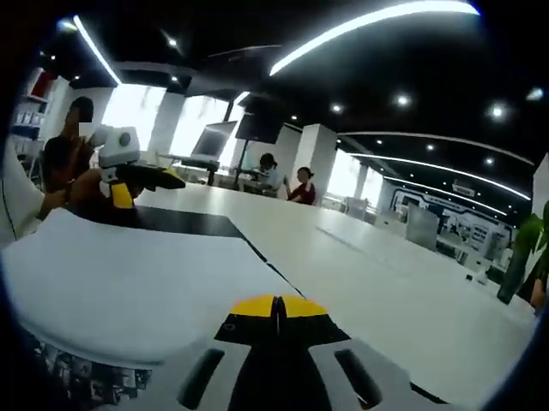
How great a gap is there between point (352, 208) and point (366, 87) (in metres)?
2.186

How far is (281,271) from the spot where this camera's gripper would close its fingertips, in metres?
0.074

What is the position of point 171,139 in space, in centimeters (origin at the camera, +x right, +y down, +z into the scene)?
(-263.1, -179.2, 365.1)

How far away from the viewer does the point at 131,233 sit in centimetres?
16.5

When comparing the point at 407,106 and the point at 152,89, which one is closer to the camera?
the point at 407,106

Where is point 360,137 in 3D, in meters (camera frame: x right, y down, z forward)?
(2.265, -2.047, 4.260)

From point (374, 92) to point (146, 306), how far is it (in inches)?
140.39

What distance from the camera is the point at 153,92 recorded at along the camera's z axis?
2963 mm

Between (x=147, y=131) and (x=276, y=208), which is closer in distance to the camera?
(x=276, y=208)

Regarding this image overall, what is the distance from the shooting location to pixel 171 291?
0.112 meters

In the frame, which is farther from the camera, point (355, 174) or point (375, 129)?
point (355, 174)

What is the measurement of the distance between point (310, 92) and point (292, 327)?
153.65 inches

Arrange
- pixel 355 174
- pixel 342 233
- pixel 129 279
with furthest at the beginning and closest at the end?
1. pixel 355 174
2. pixel 342 233
3. pixel 129 279

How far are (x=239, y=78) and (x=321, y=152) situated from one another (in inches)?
153.36

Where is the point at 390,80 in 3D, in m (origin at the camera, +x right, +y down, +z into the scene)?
(1.745, -2.034, 1.812)

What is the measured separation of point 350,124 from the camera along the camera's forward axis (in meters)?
3.764

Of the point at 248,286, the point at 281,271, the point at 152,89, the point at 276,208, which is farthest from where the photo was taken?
the point at 152,89

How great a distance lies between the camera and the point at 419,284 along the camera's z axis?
0.229 metres

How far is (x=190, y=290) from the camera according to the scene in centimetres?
12.2

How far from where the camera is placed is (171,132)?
3607 millimetres

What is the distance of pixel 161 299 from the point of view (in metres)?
0.099

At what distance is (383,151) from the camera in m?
4.466

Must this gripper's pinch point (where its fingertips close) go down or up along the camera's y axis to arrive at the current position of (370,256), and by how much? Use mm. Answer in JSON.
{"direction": "down", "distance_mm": 39}

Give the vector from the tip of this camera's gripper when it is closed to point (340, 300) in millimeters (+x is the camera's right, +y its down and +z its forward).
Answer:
(54, 36, 37)

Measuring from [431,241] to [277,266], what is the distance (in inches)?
68.75

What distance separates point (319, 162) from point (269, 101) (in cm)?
199.3

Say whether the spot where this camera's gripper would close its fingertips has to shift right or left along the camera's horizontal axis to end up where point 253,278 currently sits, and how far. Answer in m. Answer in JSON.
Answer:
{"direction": "left", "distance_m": 0.035}
